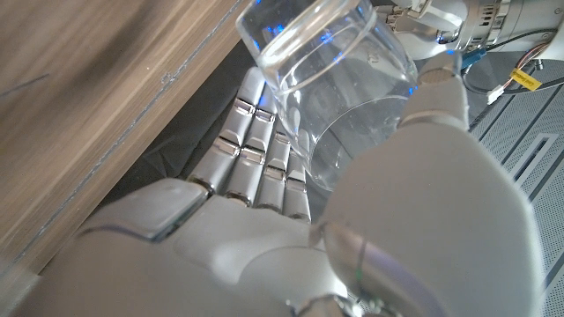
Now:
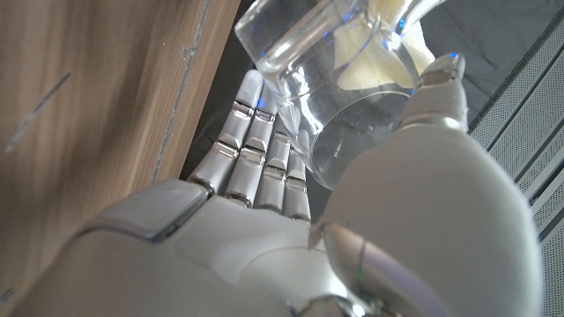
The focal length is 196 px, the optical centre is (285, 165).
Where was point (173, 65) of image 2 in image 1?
[149, 85]
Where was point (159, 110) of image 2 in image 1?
[119, 119]
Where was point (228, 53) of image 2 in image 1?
[208, 83]
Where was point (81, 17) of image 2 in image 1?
[83, 38]
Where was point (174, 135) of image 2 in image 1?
[124, 144]
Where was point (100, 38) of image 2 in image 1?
[92, 54]
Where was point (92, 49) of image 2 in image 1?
[79, 61]
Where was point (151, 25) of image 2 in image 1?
[142, 53]
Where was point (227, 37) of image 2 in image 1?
[210, 73]
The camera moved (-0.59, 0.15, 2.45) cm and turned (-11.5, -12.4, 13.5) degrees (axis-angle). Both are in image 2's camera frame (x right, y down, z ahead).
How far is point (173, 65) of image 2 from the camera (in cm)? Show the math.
Match in image 1: (149, 85)
Lens distortion: small, but non-square pixels can throw off triangulation
Estimated depth ~ 20.4 cm
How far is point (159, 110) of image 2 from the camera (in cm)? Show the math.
Match in image 1: (119, 119)
Lens distortion: small
Without the rotation = (119, 119) rotated by (11.5, 12.4, -13.5) degrees = (166, 118)
Parallax in y = 118 - 110 = 8 px, too small to triangulate
Estimated depth ~ 21.4 cm
